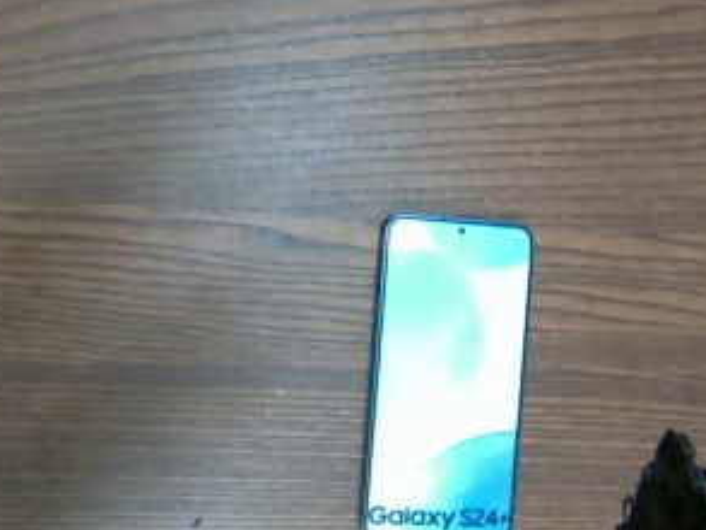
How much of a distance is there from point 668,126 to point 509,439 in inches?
7.12

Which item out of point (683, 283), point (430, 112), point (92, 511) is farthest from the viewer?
point (683, 283)

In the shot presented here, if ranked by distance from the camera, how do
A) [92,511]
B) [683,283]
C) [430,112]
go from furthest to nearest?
[683,283]
[430,112]
[92,511]

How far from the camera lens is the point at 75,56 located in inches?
13.53

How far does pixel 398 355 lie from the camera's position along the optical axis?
382 millimetres

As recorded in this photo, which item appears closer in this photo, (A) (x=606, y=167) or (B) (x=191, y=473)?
(B) (x=191, y=473)

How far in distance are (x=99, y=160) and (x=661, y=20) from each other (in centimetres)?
29.4

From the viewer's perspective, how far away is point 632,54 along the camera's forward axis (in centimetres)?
41.1

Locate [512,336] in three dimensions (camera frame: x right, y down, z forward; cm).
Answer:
(7.6, 3.4, 39.4)

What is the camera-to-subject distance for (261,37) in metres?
0.364

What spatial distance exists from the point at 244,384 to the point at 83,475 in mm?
85

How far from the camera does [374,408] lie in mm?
382

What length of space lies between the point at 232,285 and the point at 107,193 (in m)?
0.072

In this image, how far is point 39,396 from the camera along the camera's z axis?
0.349 metres

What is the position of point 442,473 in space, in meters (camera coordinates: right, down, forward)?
(0.042, 0.100, 0.390)

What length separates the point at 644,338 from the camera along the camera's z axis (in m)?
0.422

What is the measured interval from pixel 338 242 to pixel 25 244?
0.146m

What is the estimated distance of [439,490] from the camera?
0.390m

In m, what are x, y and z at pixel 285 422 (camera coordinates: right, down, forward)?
(-0.033, 0.075, 0.378)

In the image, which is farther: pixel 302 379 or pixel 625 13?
pixel 625 13

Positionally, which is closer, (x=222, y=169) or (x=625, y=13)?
(x=222, y=169)

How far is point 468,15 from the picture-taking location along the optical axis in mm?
389

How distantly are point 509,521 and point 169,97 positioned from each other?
10.35 inches
